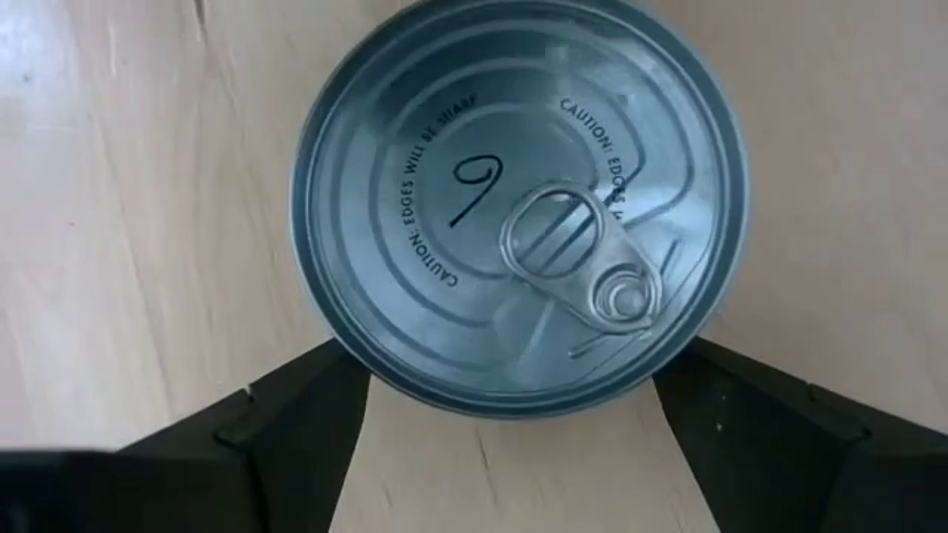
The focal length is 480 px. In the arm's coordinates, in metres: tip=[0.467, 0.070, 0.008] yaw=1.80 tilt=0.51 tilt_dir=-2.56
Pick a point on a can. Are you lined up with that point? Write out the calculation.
Can: at (519, 194)
Going straight down, the gripper lands at: (517, 347)
Offset right in the image: about 0.003 m
Offset up in the image: about 0.027 m
Image right, in the arm's axes = (cos(yaw), sin(yaw)) = (cos(1.80), sin(1.80)) = (-0.227, 0.974)
Image up, in the arm's axes = (-sin(yaw), cos(yaw)) = (-0.974, -0.227)
Move = offset right * image right + offset up * image up = 0.003 * (-0.227, 0.974) + 0.027 * (-0.974, -0.227) = (-0.027, -0.003) m
Target = tip + move = (0.467, 0.070) + (-0.027, -0.003) = (0.440, 0.067) m
Length of the move = sqrt((-0.027)^2 + (-0.003)^2) = 0.027 m
Lined up (within 0.02 m)? 0.027 >= 0.02, so no
